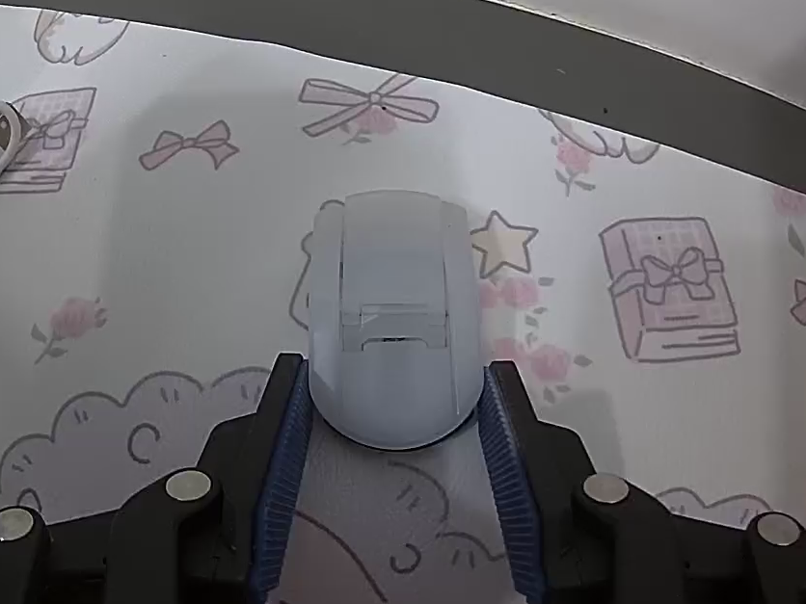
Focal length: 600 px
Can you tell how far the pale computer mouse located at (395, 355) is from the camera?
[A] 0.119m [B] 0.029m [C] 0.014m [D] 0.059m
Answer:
[A]
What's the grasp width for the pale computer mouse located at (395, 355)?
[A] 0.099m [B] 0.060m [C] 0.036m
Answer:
[C]
